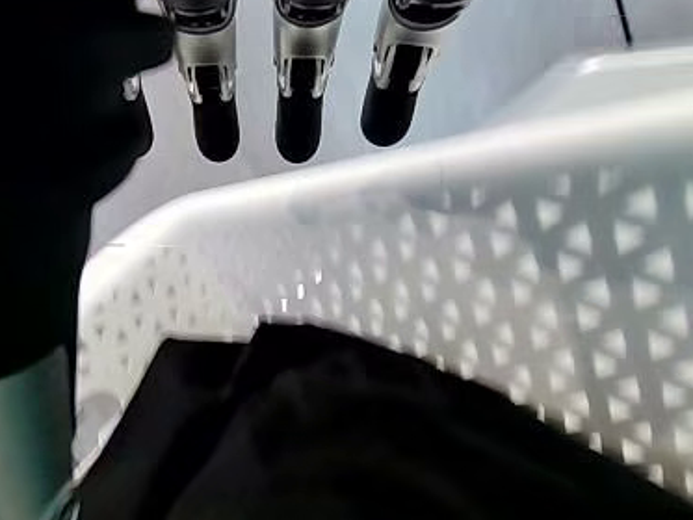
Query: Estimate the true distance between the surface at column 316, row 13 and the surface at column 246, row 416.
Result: 14.9 centimetres
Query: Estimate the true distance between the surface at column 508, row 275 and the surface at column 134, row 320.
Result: 17.4 centimetres
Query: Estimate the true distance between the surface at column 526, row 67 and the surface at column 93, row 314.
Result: 59.2 centimetres
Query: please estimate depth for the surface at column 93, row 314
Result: 26.2 centimetres
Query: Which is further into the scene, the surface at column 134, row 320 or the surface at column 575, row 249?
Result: the surface at column 134, row 320
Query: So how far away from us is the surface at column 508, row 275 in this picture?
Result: 22.9 centimetres
